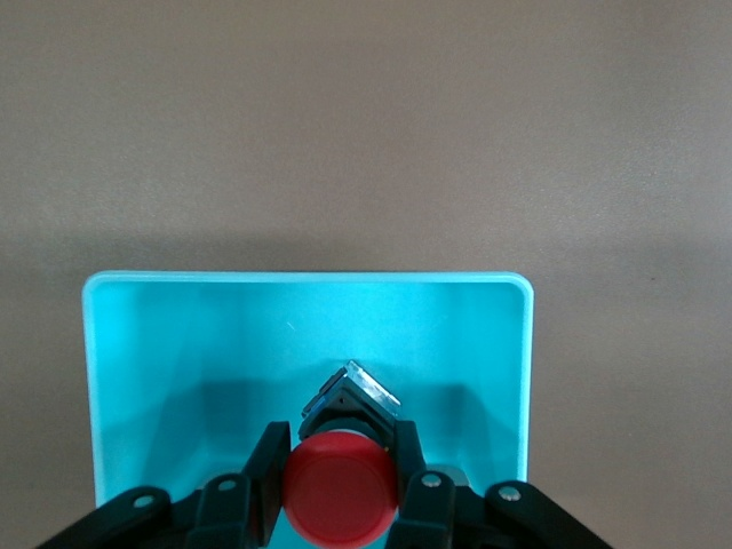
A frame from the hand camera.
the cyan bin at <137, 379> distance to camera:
163 mm.
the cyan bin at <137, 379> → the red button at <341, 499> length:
88 mm.
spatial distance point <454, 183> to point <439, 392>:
100 mm.
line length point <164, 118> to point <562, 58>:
183 mm.
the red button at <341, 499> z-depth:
135 mm.
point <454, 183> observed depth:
204 mm.
